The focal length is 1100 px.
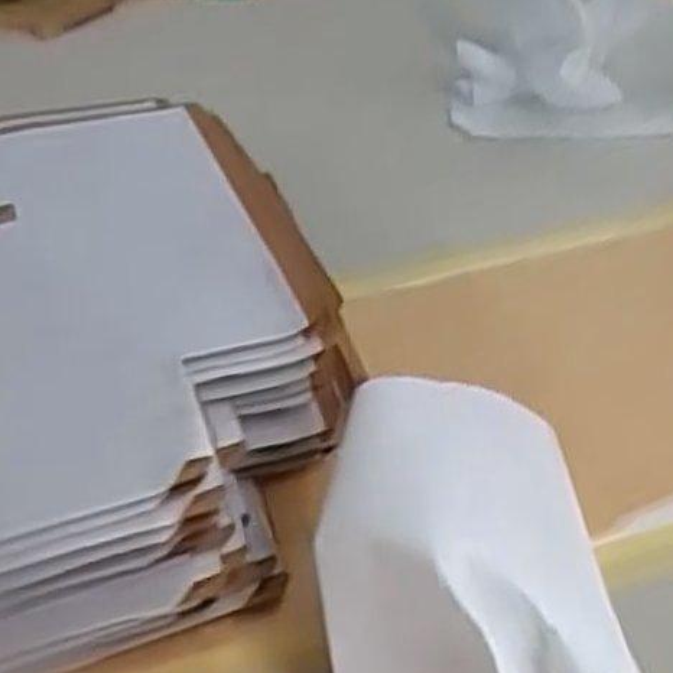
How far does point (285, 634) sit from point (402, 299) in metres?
0.173

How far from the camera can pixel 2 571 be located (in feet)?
1.035

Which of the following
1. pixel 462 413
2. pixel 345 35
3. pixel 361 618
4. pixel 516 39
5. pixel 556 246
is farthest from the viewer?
pixel 345 35

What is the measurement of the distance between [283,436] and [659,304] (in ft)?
0.666

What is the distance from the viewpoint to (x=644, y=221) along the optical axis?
504 mm

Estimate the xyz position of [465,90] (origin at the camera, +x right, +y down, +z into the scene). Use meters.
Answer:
(0.072, -0.137, 0.600)

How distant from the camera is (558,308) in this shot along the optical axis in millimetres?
491

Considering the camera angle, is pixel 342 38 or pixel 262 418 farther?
pixel 342 38

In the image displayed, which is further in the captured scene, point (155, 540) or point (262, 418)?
point (262, 418)

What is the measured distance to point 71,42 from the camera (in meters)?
0.734

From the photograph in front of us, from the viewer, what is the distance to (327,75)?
0.854 metres

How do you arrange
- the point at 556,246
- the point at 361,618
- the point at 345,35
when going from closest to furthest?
the point at 361,618, the point at 556,246, the point at 345,35

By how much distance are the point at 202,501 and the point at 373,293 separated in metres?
0.178

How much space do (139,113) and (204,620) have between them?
0.255 meters

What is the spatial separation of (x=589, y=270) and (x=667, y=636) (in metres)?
0.190

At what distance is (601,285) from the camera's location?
49.4 cm

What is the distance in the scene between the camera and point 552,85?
1.924ft

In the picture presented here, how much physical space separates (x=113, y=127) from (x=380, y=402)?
0.220 meters

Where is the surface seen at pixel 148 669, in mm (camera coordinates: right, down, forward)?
(-58, 102, 348)

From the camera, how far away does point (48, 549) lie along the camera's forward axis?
1.034 ft

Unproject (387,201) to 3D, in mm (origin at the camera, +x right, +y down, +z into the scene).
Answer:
(28, -75, 601)

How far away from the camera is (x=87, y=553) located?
320mm

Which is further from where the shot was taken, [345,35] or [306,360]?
[345,35]
